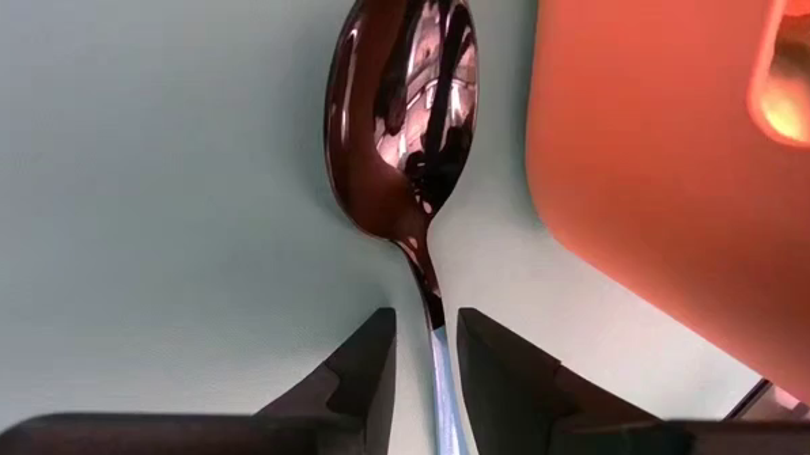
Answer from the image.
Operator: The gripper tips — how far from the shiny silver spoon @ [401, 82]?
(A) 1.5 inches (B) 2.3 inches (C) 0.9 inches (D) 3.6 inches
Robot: (B)
